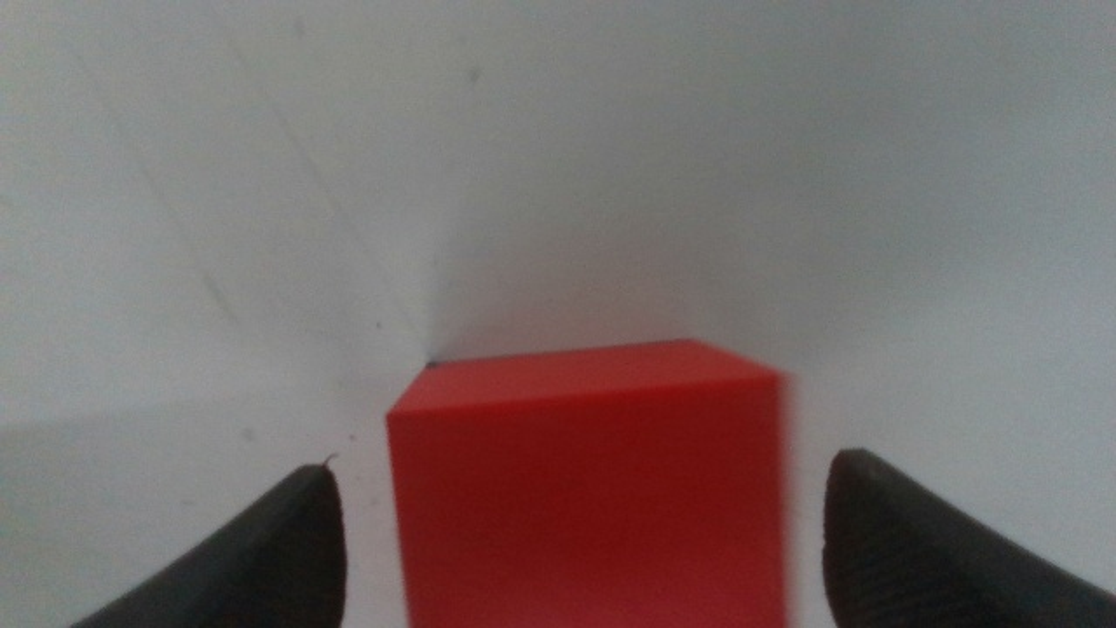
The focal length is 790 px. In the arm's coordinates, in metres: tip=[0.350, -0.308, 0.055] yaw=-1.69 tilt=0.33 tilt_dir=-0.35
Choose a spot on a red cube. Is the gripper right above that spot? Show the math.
Red cube: pixel (585, 478)
Where the gripper would land: (591, 507)
Gap right in the image: about -0.001 m
Gap up in the image: about 0.007 m
Image right, in the arm's axes = (cos(yaw), sin(yaw)) = (cos(-1.69), sin(-1.69)) = (-0.119, -0.993)
Image up, in the arm's axes = (-sin(yaw), cos(yaw)) = (0.993, -0.119)
Move = gap right * image right + gap up * image up = -0.001 * (-0.119, -0.993) + 0.007 * (0.993, -0.119) = (0.007, 0.000) m
Goal = tip + move = (0.350, -0.308) + (0.007, 0.000) = (0.357, -0.308) m
Distance to move = sqrt(0.007^2 + 0.000^2) = 0.007 m
Lined up (within 0.02 m)? 0.007 < 0.02, so yes
